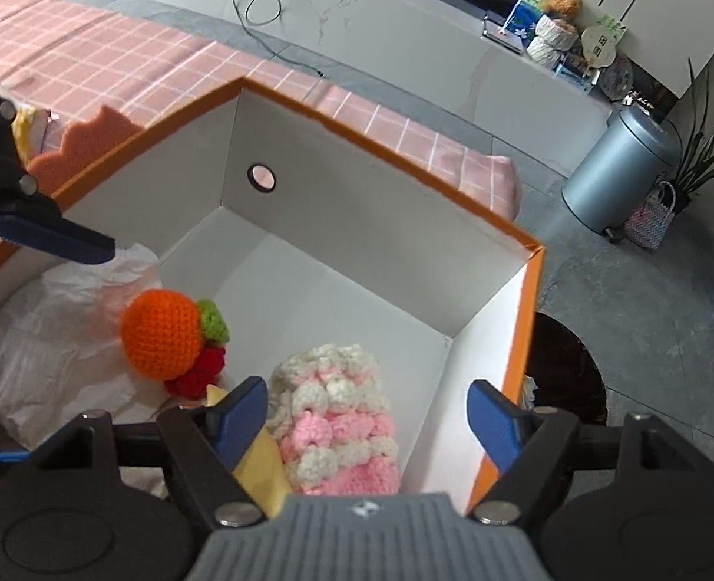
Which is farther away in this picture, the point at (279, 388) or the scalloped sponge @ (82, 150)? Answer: the scalloped sponge @ (82, 150)
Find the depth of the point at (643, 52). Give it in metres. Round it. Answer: 1.22 metres
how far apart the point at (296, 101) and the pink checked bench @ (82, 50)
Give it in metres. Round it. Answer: 0.39 metres
